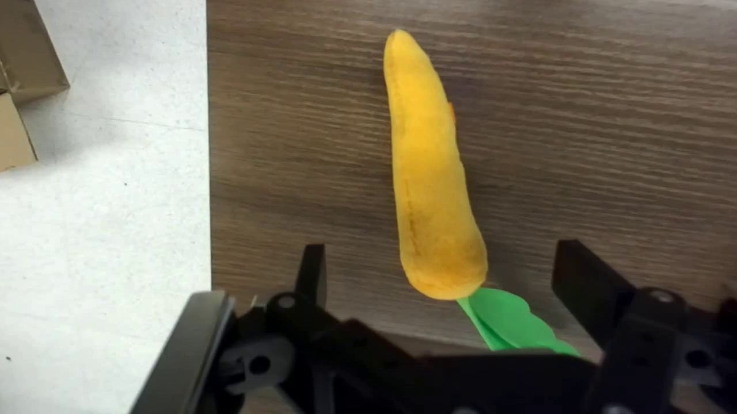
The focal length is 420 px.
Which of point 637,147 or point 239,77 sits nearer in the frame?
point 637,147

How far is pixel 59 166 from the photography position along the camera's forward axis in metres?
1.107

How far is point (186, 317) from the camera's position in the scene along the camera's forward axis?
0.341ft

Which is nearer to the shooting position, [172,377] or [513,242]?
[172,377]

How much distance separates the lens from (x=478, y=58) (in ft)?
0.613

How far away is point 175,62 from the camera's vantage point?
964 millimetres

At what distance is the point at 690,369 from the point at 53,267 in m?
1.484

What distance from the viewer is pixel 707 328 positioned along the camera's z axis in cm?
11.3

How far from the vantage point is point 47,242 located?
1.190 m

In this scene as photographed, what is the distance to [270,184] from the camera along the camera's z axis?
223mm

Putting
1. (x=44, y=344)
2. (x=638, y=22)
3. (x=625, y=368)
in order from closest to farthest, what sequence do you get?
(x=625, y=368), (x=638, y=22), (x=44, y=344)

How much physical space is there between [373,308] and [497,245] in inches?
2.99

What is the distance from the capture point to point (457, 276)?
145 mm

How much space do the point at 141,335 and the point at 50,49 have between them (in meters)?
0.789

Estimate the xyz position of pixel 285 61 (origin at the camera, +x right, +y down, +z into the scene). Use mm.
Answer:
(-40, -70, 201)

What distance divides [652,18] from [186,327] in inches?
7.97

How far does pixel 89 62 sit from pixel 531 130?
3.719 ft

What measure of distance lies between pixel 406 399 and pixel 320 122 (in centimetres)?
15.7

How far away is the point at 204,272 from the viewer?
1.131 m

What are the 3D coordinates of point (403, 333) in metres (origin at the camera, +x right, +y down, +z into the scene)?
(0.019, 0.070, 0.238)

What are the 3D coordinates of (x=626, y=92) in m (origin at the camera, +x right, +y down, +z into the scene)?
(0.110, -0.050, 0.181)

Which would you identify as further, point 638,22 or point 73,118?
point 73,118

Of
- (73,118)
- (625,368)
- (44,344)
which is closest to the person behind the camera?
(625,368)
